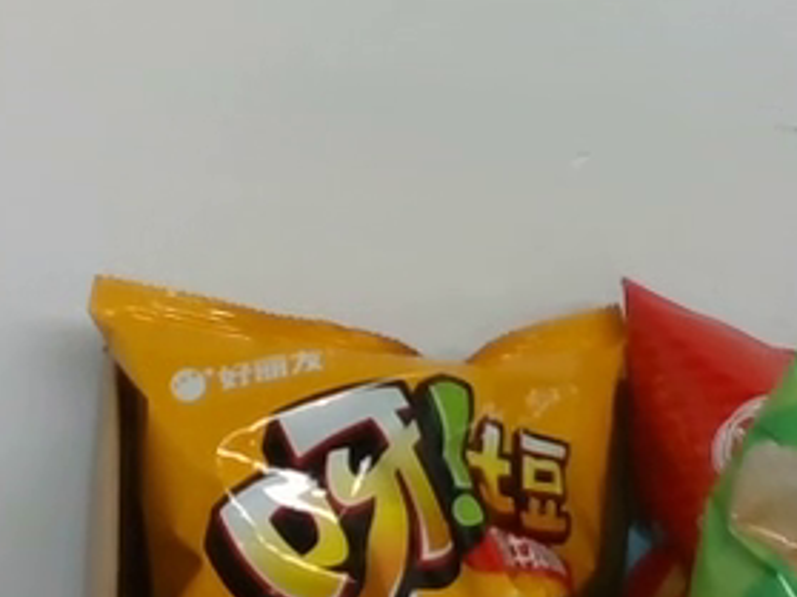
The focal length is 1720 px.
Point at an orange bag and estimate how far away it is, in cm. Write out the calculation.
Location: (378, 515)
Edges: (147, 518), (601, 535)
Span in pixels = √((601 - 147)² + (535 - 518)²) = 454 px
Actual span ≈ 14.6 cm
Distance from the camera = focal length × actual span / span in pixels = 1720 × 14.6 / 454 = 55.3 cm
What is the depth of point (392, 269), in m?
0.574
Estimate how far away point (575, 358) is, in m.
0.553
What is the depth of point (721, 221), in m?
0.579
